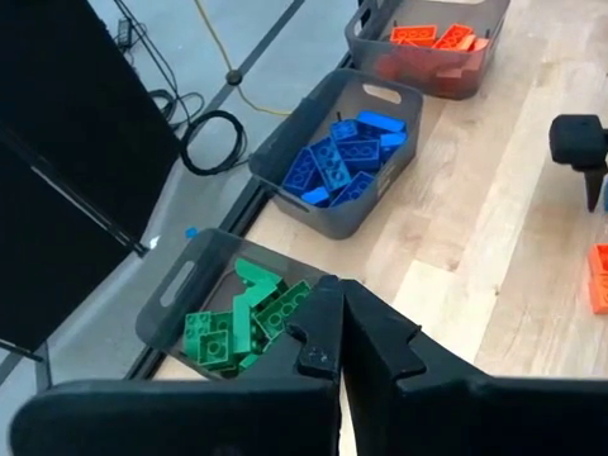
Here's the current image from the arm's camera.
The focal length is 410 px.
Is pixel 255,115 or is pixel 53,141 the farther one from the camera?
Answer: Pixel 255,115
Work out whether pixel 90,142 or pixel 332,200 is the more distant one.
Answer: Pixel 90,142
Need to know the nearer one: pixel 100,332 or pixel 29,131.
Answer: Pixel 29,131
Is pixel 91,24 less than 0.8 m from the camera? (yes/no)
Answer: No
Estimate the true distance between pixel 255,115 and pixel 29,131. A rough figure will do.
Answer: 0.9 m
